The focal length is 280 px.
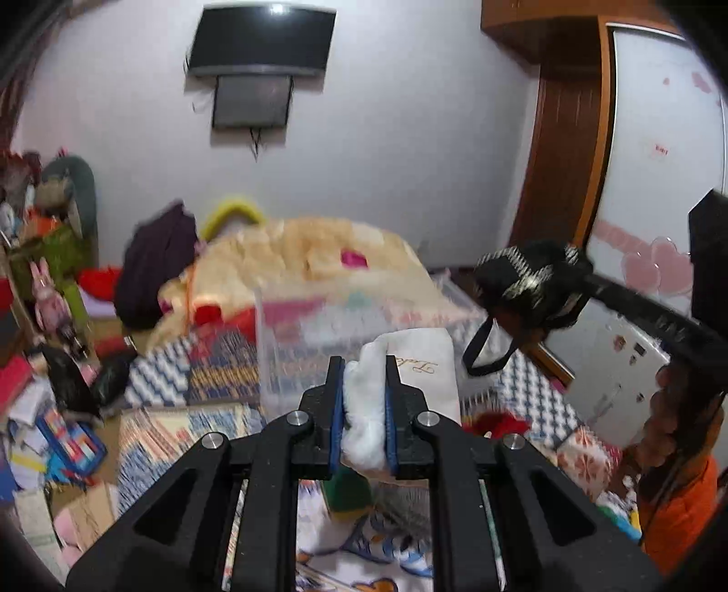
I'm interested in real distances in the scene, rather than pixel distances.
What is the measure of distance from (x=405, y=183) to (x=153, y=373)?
5.735ft

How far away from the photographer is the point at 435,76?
136.7cm

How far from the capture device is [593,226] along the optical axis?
39.82 inches

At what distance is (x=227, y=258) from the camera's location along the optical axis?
73.7 centimetres

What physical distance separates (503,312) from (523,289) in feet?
0.08

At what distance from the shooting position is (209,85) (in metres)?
0.97

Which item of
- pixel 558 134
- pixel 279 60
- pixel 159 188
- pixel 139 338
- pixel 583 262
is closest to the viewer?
pixel 583 262

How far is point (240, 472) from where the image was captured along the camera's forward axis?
65mm

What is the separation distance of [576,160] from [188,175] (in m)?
2.55

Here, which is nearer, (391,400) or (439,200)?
(391,400)

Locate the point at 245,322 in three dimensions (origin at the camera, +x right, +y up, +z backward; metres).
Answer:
(-0.214, -0.050, -0.468)

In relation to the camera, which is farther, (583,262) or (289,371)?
(289,371)

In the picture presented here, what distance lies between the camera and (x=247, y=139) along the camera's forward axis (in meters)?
1.23

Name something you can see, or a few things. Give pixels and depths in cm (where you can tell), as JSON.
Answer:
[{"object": "white towel", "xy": [410, 378]}, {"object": "clear plastic bin", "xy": [291, 346]}, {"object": "pouch", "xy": [527, 283], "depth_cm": 16.4}]

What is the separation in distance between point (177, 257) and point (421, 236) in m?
1.64

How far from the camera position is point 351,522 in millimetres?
166

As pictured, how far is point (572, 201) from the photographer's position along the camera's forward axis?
1.56 m

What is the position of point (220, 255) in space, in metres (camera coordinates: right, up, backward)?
(-0.425, 0.115, -0.746)
